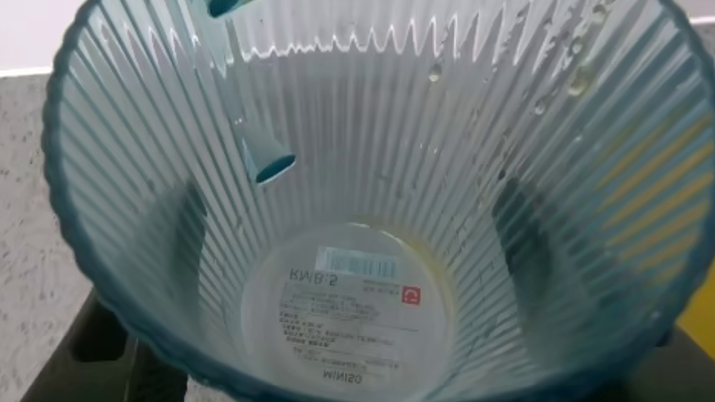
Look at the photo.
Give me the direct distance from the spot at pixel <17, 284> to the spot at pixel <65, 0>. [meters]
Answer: Estimated: 0.172 m.
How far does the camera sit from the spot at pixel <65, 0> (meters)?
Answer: 0.284 m from the camera.
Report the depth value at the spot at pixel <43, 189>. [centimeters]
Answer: 29.7 cm.
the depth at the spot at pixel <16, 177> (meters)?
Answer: Its depth is about 0.302 m.
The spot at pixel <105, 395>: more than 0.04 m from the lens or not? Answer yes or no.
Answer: Yes
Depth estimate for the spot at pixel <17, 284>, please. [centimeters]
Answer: The spot at pixel <17, 284> sits about 27.4 cm away.
